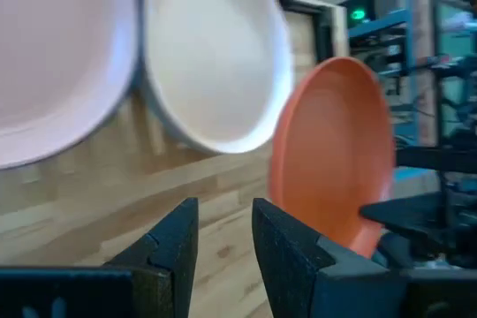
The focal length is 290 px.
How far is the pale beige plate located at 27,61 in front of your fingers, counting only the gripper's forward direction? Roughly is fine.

The pale beige plate located at 27,61 is 0.11 meters ahead.

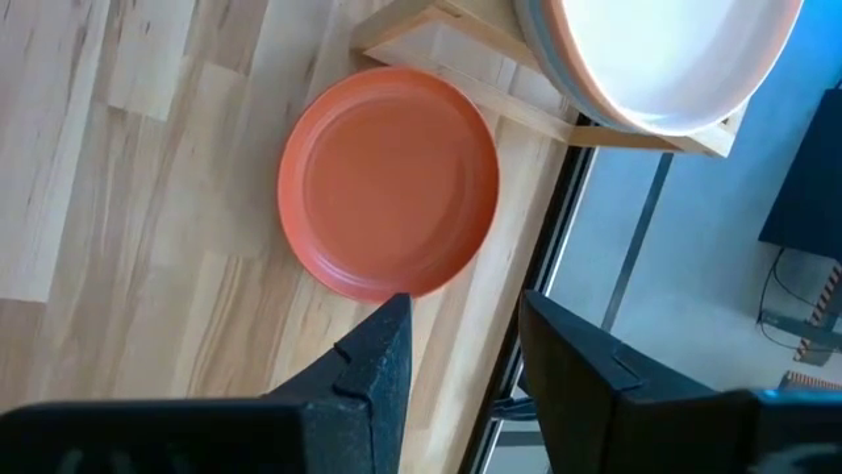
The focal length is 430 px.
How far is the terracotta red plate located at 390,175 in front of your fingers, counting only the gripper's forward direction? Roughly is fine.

The terracotta red plate located at 390,175 is 0.27 meters ahead.

